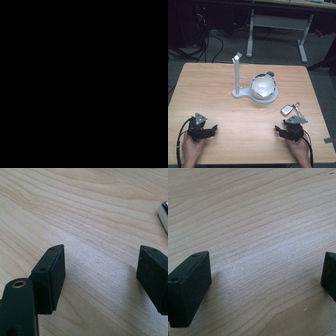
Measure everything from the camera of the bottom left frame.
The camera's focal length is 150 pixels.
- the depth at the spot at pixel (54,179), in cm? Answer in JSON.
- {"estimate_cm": 16}
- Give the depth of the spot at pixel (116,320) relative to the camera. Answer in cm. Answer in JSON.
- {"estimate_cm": 9}
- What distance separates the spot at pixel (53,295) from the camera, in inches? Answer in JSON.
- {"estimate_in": 3}
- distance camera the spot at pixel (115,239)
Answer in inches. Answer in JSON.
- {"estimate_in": 5}
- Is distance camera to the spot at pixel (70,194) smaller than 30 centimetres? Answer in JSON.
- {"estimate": true}
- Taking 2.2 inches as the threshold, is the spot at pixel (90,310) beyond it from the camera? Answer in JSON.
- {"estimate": true}
